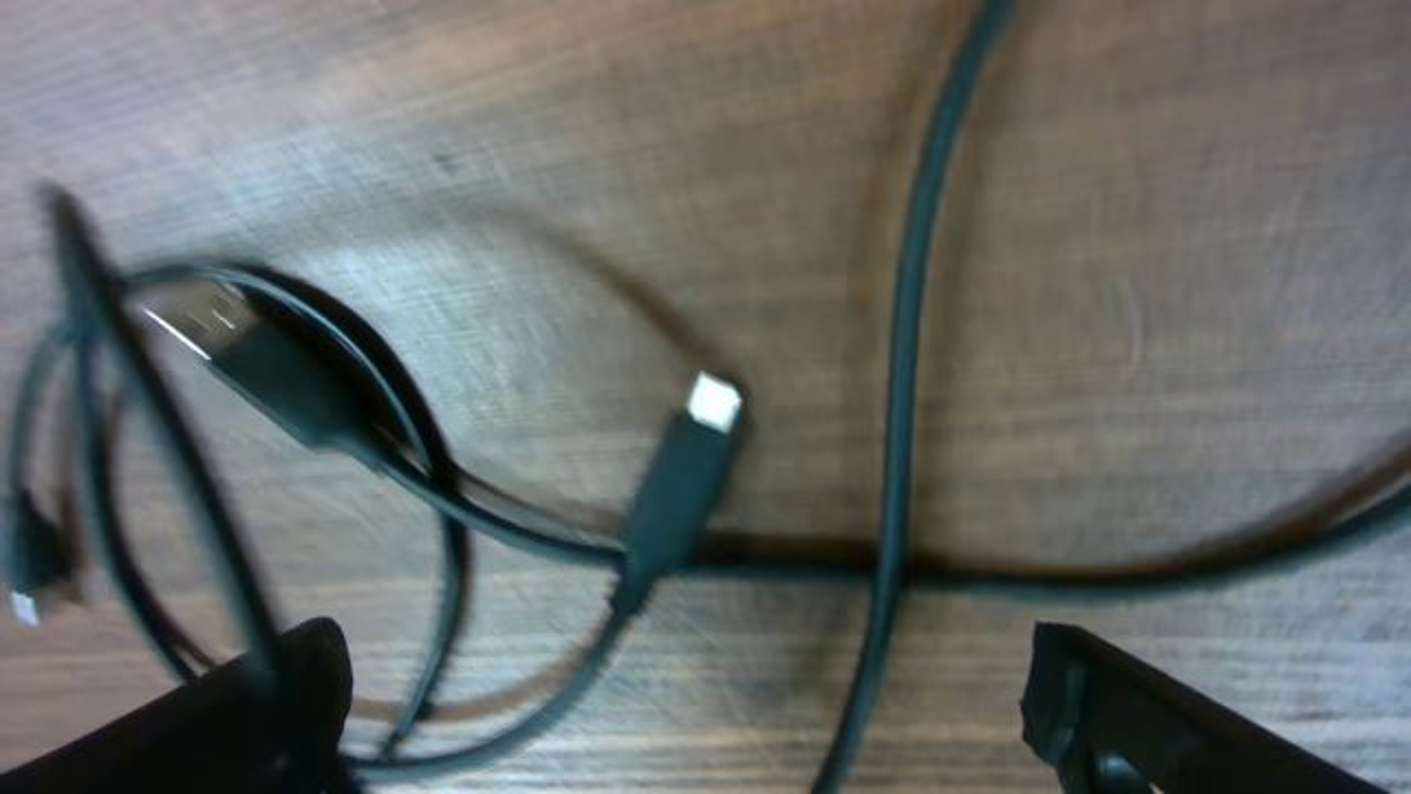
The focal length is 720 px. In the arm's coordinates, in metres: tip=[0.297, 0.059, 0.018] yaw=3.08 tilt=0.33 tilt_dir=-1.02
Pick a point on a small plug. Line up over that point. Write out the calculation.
Small plug: at (40, 561)
Going straight down, the gripper lands at: (732, 568)
Error right in the image: about -0.159 m
Error up in the image: about -0.013 m
Image right, in the arm's axes = (cos(yaw), sin(yaw)) = (cos(3.08), sin(3.08)) = (-0.998, 0.062)
Image up, in the arm's axes = (-sin(yaw), cos(yaw)) = (-0.062, -0.998)
Move = error right * image right + error up * image up = -0.159 * (-0.998, 0.062) + (-0.013) * (-0.062, -0.998) = (0.159, 0.003) m
Goal = tip + move = (0.297, 0.059) + (0.159, 0.003) = (0.456, 0.062) m
Length of the move = sqrt(0.159^2 + 0.003^2) = 0.159 m
Lined up to begin with (within 0.02 m)? 0.159 >= 0.02, so no
